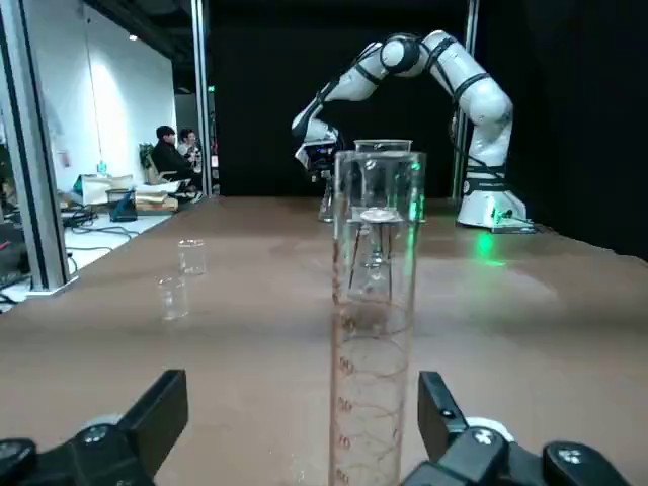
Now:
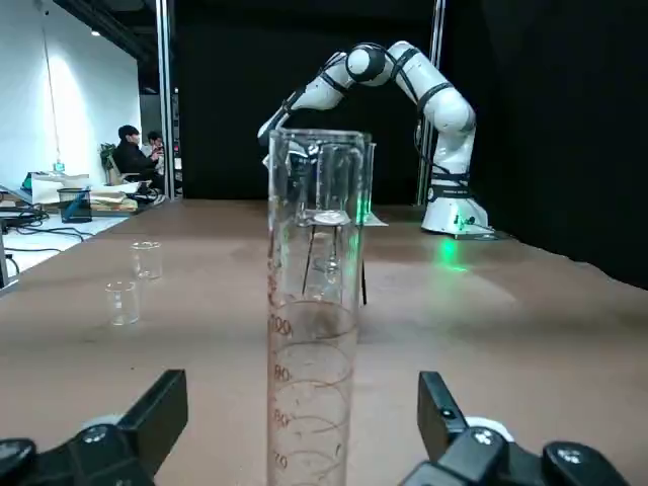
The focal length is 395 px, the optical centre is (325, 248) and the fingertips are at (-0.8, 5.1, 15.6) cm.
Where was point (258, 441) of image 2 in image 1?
[316, 427]
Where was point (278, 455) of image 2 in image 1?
[342, 437]
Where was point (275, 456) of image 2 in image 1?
[339, 438]
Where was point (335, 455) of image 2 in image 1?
[392, 438]
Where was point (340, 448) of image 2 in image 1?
[396, 432]
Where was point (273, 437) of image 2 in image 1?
[337, 422]
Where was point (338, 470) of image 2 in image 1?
[394, 452]
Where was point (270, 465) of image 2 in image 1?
[333, 446]
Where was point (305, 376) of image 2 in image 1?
[365, 368]
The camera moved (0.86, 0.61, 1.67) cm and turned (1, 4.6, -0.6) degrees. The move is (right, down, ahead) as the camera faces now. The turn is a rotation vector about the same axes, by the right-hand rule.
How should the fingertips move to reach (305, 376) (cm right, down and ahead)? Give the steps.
Same point in image 1: (365, 368)
Lens distortion: small
Corrected for the turn = (365, 368) rotated by (-1, -4.6, 0.6) degrees = (332, 375)
Parallax in x = 332 - 305 = 27 px
Pixels from centre = 332 - 325 = 7 px
Depth = (focal length * move right - pixels from centre * move ahead) / parallax = (395 * 0.86 - 7 * 1.67) / 27 = (339.7 - 11.69) / 27 = 328.01 / 27 = 12.1 cm
Right of the camera = (x - centre x) * depth / focal length = (305 - 325) * 12.1 / 395 = -0.6 cm
Down from the camera = (y - centre y) * depth / focal length = (376 - 248) * 12.1 / 395 = 3.9 cm
From the fingertips = (right, down, depth) - fingertips = (-0.6, 3.9, 12.1) - (-0.8, 5.1, 15.6) = (0.2, -1.2, -3.5) cm
Between the fingers? maybe
